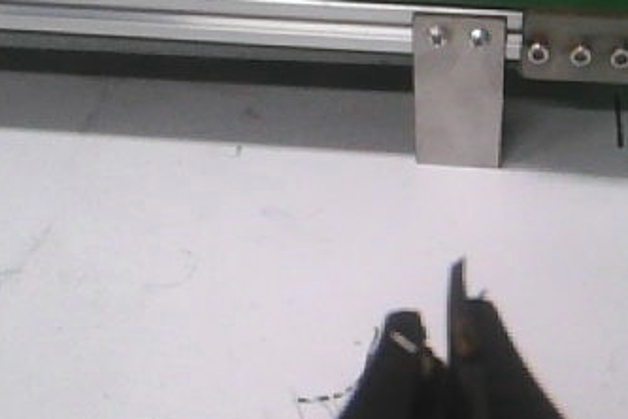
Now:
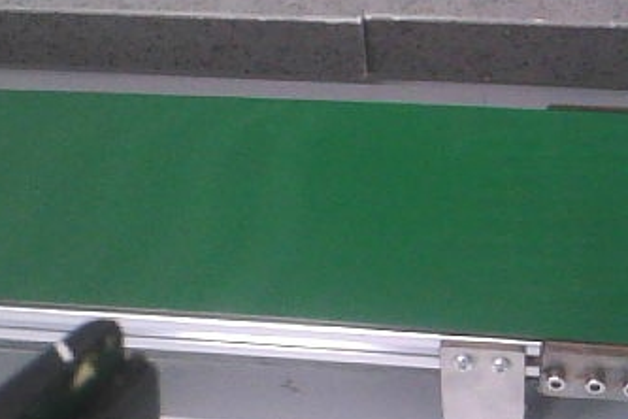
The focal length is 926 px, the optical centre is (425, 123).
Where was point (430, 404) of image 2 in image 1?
[403, 125]
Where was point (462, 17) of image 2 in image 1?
out of view
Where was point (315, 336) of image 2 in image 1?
[276, 9]
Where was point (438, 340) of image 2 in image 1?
[410, 12]
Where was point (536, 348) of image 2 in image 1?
[517, 19]
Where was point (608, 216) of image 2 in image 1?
out of view
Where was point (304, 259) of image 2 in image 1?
out of view
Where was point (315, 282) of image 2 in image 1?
out of view
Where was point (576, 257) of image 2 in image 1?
out of view
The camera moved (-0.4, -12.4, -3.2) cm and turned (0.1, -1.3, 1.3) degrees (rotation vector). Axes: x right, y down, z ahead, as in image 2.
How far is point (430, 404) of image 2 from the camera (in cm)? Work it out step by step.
Match in image 1: (403, 125)
Lens distortion: small
Corrected for the turn = (403, 125) rotated by (-0.1, 1.3, -1.3) degrees = (424, 127)
Disparity in y = 127 - 404 = -277 px
Pixels from centre = 127 - 123 = 4 px
Depth = (focal length * move down - pixels from centre * move ahead) / disparity = (926 * (-12.4) - 4 * (-3.2)) / (-277) = (-11482.4 - (-12.8)) / (-277) = -11469.6 / (-277) = 41.4 cm
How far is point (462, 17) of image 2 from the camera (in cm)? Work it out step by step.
Match in image 1: out of view, so can't triangulate
Depth by eye ~ 50.7 cm
